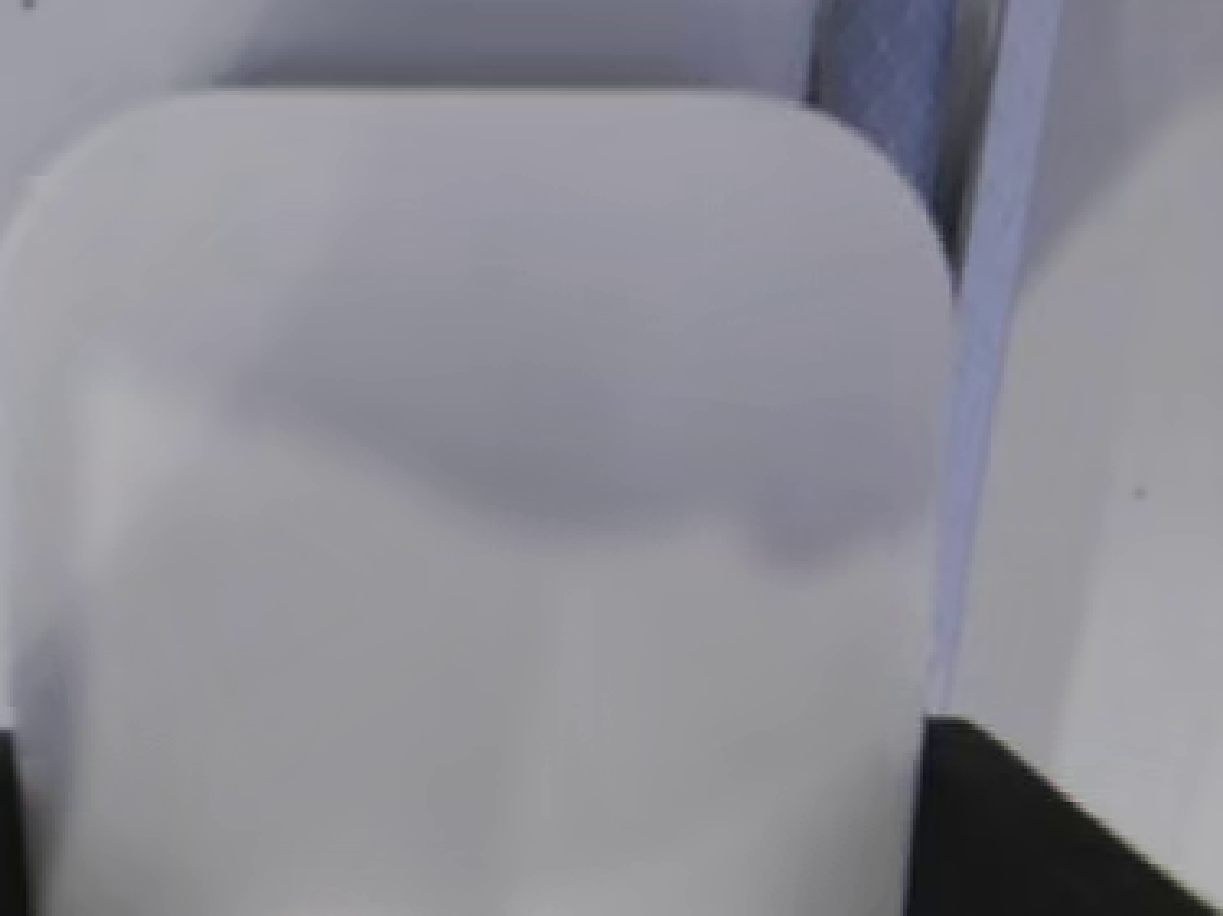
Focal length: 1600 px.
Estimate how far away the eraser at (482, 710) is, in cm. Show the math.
Physical size ≈ 6.0 cm
Edge pixels: (14, 710), (921, 710)
Size in pixels = 921 - 14 = 907 px
Distance = focal length × physical size / size in pixels = 1600 × 6.0 / 907 = 10.6 cm
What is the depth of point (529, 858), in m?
0.107
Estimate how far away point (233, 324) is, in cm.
9.8
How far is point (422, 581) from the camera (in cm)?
10.2
